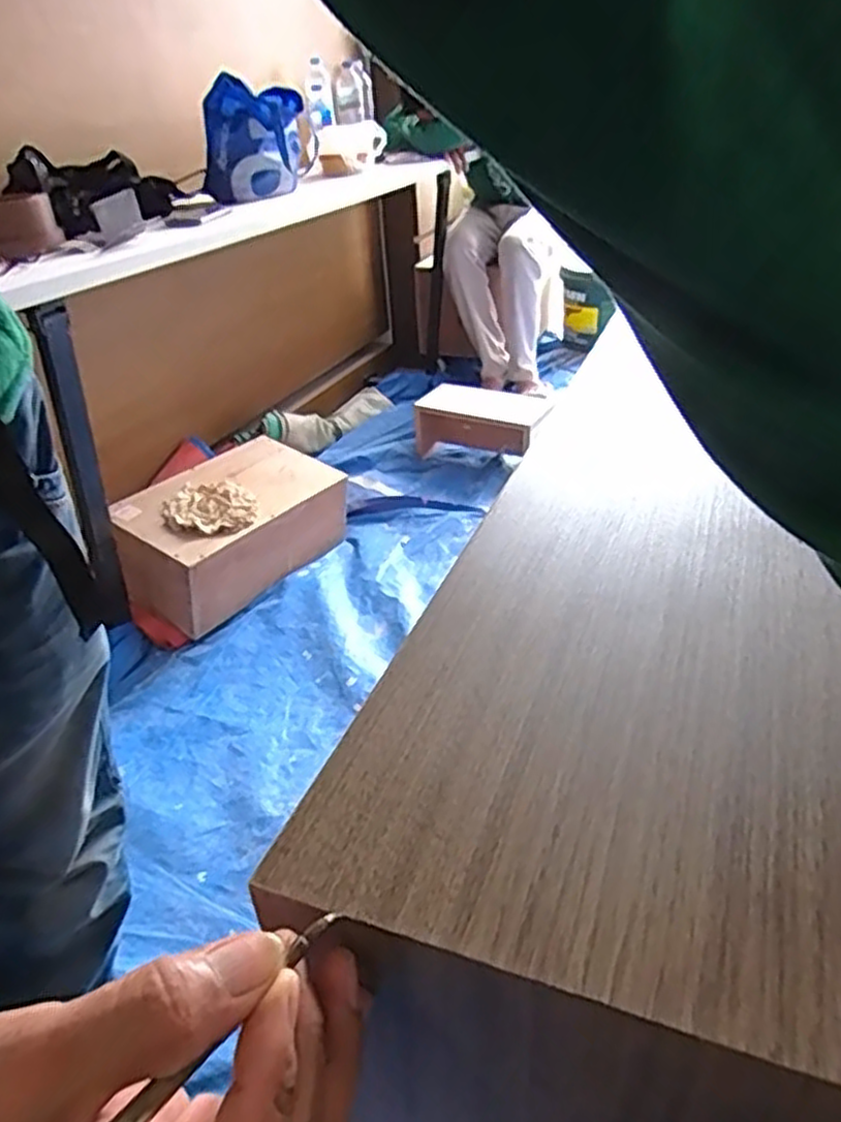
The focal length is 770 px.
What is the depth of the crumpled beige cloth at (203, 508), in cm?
163.4
